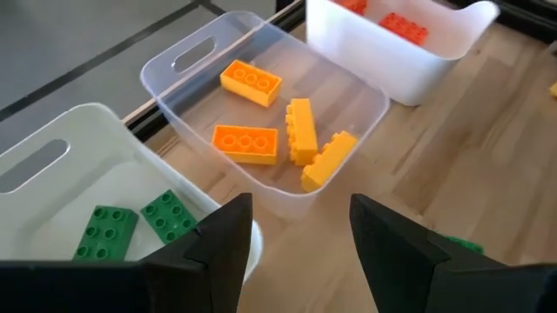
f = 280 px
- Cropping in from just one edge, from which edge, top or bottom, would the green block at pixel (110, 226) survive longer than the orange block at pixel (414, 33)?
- top
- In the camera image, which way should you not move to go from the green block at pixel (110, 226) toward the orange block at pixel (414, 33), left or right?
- left
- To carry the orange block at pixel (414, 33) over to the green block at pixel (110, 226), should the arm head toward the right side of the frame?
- no
